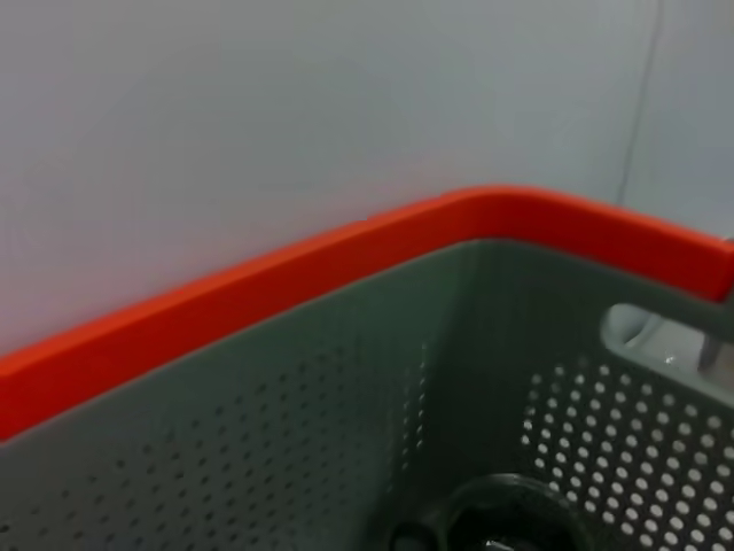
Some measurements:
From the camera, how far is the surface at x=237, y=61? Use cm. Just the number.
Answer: 24.0
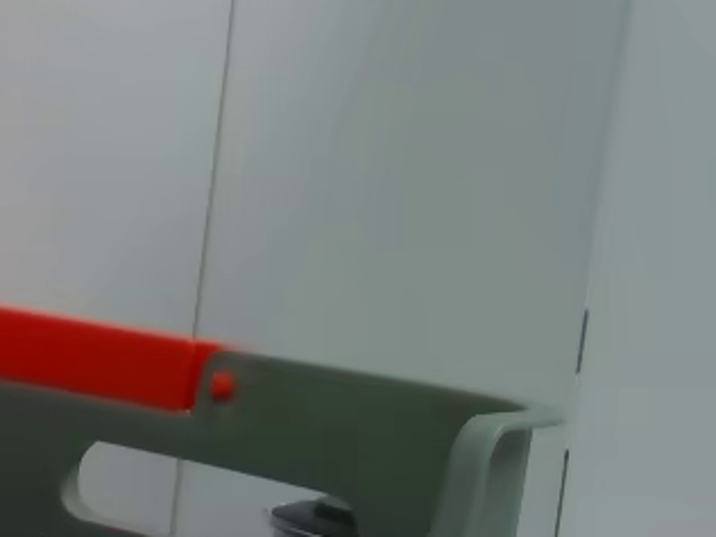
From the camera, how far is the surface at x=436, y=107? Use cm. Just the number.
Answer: 78.0
